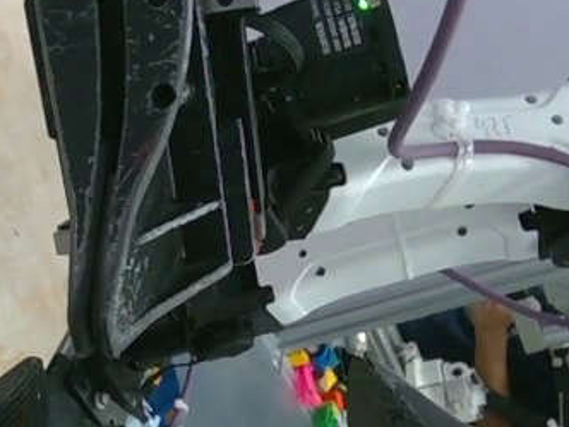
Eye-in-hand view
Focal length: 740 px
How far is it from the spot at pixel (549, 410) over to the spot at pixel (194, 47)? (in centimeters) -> 140.4
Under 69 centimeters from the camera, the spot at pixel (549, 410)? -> no
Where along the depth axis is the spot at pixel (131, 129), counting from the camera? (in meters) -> 0.231
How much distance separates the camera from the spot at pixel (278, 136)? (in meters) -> 0.367
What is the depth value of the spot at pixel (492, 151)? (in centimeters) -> 42.6
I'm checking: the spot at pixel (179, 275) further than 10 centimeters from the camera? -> yes
